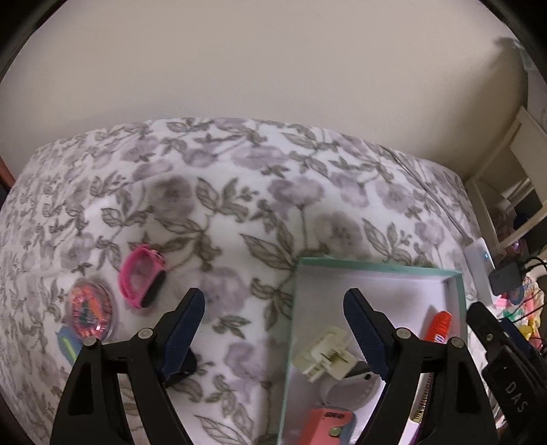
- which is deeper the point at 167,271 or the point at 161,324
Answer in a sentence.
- Given the point at 167,271 and the point at 161,324, the farther one from the lens is the point at 167,271.
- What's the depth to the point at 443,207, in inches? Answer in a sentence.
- The image puts the point at 443,207 at a depth of 10.9 in.
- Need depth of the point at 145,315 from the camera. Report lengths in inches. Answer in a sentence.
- From the viewpoint of this photo, the point at 145,315 is 7.0 in away.
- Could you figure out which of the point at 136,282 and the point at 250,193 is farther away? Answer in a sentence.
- Of the point at 136,282 and the point at 250,193, the more distant from the viewpoint is the point at 250,193.
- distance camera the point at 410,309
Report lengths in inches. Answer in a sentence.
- The point at 410,309 has a depth from the camera of 7.8 in.
